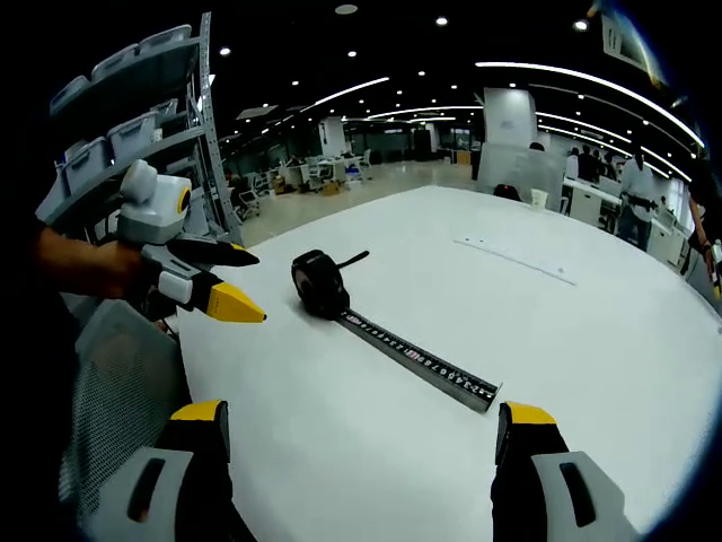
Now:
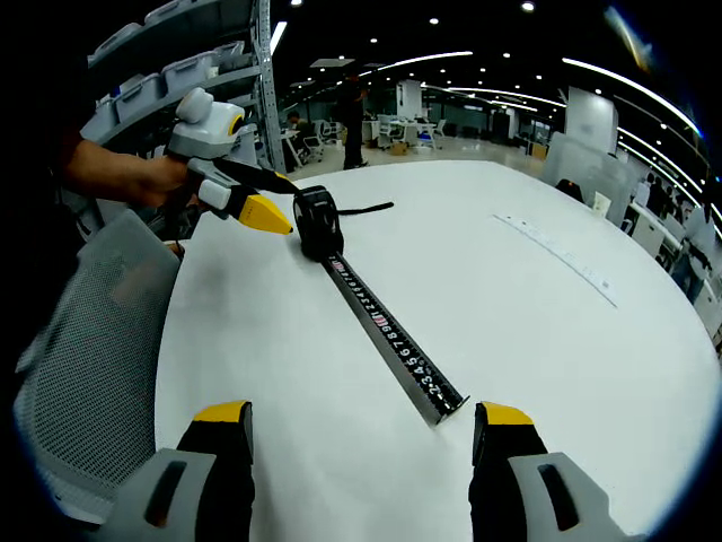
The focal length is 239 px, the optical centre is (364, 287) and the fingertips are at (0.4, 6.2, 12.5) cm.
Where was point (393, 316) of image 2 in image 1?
[421, 348]
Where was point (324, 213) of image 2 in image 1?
[333, 276]
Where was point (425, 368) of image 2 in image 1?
[463, 377]
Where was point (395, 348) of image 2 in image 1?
[435, 371]
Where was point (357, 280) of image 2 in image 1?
[376, 328]
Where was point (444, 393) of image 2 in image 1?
[484, 388]
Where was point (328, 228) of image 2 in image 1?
[336, 288]
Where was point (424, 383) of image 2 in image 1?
[466, 387]
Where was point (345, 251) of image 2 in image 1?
[352, 304]
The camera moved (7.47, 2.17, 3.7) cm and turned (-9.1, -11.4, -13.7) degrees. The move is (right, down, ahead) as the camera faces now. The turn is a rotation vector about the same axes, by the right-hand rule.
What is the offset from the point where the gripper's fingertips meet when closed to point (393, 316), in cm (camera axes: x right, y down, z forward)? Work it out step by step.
Match in image 1: (421, 348)
Lens distortion: small
Without the rotation = (421, 348) rotated by (9.1, 11.4, 13.7) degrees = (459, 329)
Parallax in x = 459 - 393 = 66 px
Pixels from centre = 459 - 364 = 95 px
Depth = (focal length · move right - pixels from centre · move ahead) / parallax = (239 · 7.47 - 95 · 3.7) / 66 = (1785.33 - 351.5) / 66 = 1433.83 / 66 = 21.7 cm
Right of the camera = (x - centre x) · depth / focal length = (393 - 364) · 21.7 / 239 = 2.6 cm
Down from the camera = (y - centre y) · depth / focal length = (316 - 287) · 21.7 / 239 = 2.6 cm
From the fingertips = (right, down, depth) - fingertips = (2.6, 2.6, 21.7) - (0.4, 6.2, 12.5) = (2.2, -3.6, 9.2) cm
Between the fingers? no
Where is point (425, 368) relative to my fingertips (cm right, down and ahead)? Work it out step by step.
Match in image 1: (463, 377)
Lens distortion: too large to triangulate
Estimated depth ≈ 17.1 cm
Right of the camera ≈ 4.7 cm
Down from the camera ≈ 6.2 cm
From the fingertips = (right, down, depth) - fingertips = (4.7, 6.2, 17.1) - (0.4, 6.2, 12.5) = (4.3, 0.0, 4.6) cm
Between the fingers? no
